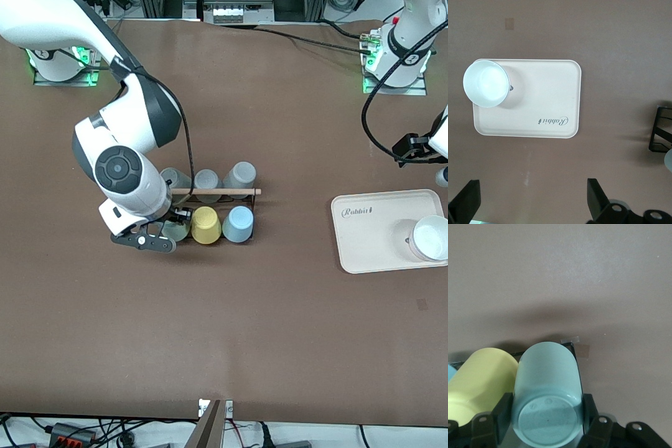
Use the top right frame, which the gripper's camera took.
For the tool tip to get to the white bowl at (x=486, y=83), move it 156 millimetres left, 116 millimetres up and 350 millimetres forward.
